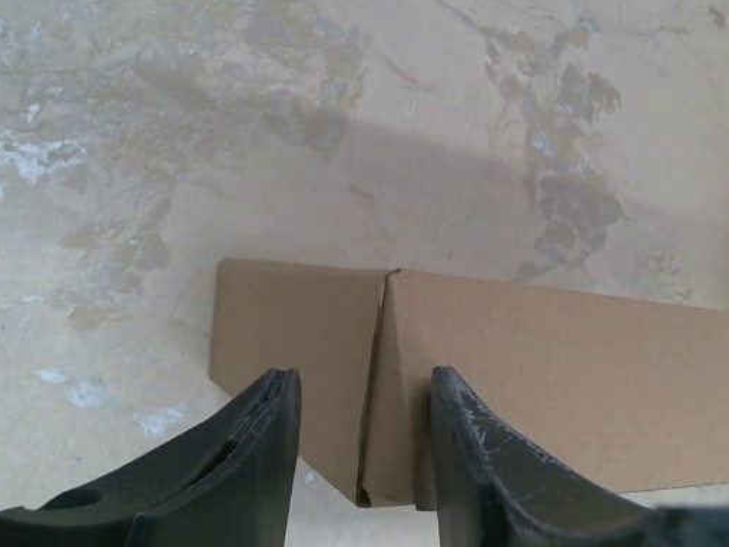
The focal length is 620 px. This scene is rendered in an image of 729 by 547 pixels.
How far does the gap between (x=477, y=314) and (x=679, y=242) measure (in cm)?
38.7

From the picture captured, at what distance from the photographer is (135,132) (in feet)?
1.006

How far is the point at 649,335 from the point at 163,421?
0.755 ft

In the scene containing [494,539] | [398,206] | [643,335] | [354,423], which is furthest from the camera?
[398,206]

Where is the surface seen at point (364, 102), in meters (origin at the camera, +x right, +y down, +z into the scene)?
(0.000, -0.100, 0.361)

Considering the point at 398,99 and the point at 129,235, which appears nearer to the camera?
the point at 129,235

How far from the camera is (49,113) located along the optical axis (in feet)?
0.954

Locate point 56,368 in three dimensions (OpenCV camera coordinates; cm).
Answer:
(-14.2, 4.4, 29.0)

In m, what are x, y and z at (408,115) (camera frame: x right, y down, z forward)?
(0.027, -0.096, 0.374)

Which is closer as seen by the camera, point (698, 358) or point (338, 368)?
point (338, 368)

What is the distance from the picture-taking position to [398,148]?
37.0 cm

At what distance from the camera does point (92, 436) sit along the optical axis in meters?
0.296

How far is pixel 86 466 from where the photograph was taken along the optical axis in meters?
0.295

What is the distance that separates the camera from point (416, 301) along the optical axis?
15.9 cm

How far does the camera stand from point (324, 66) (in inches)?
13.81

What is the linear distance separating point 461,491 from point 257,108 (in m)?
0.283

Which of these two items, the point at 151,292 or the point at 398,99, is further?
the point at 398,99

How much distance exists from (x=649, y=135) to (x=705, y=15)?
5.20 inches

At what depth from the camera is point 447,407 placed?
11.4 centimetres

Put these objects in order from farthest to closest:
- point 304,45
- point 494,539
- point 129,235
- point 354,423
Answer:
point 304,45
point 129,235
point 354,423
point 494,539

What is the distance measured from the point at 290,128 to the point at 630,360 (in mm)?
225

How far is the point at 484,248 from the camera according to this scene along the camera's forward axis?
0.397 metres

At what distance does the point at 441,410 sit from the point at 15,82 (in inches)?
10.51
